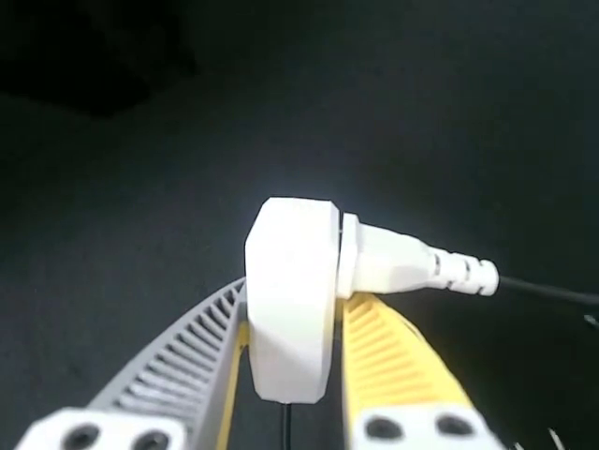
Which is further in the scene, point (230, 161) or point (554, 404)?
point (230, 161)

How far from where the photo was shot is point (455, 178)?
0.598 feet

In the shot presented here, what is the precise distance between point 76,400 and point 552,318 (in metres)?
0.199

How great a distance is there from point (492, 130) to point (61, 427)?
185 mm

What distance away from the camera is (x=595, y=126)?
0.580 feet

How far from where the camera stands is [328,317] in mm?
100

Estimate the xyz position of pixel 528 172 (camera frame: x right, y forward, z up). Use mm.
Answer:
(99, 177, 20)

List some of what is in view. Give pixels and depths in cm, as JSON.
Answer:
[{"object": "outlet block", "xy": [289, 292], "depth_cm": 9.7}, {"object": "seated plug", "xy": [389, 266], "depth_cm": 9.8}]

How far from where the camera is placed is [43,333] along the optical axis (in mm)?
200

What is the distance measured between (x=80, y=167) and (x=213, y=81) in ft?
0.273

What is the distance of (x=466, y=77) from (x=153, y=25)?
0.171 metres

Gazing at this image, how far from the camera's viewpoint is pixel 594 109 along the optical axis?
0.586 feet

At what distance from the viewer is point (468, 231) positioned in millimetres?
175

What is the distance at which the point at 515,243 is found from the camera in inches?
6.70

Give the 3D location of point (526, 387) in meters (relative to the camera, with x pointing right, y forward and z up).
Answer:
(0.086, 0.155, -0.061)

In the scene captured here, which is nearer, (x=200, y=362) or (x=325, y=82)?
(x=200, y=362)

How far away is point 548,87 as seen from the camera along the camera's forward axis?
0.608ft

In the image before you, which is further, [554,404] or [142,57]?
[142,57]
